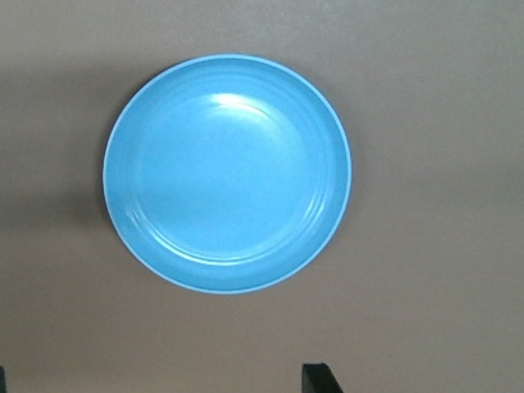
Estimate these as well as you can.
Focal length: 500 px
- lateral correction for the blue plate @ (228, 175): Right 4.7 centimetres
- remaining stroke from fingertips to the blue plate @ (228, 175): 26.1 centimetres
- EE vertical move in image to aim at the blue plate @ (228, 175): Up
